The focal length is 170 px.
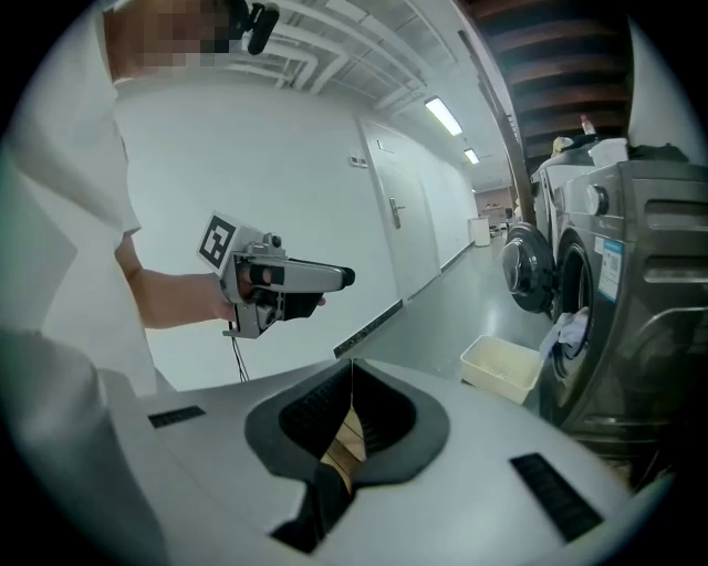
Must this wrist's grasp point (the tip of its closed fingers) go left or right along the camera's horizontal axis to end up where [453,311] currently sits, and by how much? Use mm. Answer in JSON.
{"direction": "right", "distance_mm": 914}

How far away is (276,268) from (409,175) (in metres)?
2.42

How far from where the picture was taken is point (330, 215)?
1.18 m

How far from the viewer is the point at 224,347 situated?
715mm

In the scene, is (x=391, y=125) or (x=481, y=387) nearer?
(x=481, y=387)

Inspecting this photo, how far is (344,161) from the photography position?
1.26m

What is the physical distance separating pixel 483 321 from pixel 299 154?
6.199ft

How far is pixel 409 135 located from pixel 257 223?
2.75 meters

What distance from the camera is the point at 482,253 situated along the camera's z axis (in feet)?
9.68

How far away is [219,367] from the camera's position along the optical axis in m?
0.69

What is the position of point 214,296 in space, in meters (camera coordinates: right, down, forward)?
(-0.191, 0.024, 0.185)

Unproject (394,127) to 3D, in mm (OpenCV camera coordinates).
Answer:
(556, -2127, 1822)

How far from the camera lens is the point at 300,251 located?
3.372ft

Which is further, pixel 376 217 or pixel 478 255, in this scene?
pixel 478 255

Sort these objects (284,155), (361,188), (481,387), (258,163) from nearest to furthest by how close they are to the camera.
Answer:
(481,387) < (258,163) < (284,155) < (361,188)

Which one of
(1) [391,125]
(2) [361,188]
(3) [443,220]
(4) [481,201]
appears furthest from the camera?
(4) [481,201]

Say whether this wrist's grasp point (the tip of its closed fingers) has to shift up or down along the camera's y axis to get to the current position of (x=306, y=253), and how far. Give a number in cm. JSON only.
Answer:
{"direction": "up", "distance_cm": 21.8}

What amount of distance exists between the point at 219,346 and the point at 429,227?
8.651 feet

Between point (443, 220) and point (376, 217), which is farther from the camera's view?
point (443, 220)

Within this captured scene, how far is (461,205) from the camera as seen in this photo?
3.67m

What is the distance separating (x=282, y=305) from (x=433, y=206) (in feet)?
9.26

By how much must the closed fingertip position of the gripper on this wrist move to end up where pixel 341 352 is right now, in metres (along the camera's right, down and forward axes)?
(-0.096, 0.506, 1.096)

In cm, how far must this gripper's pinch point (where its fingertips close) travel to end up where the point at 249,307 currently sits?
14.7

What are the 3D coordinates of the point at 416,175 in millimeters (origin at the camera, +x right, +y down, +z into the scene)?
(888, -1495, 2088)

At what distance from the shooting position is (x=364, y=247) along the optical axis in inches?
54.88

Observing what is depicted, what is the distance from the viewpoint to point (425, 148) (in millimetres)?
2434

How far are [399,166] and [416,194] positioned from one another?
438 millimetres
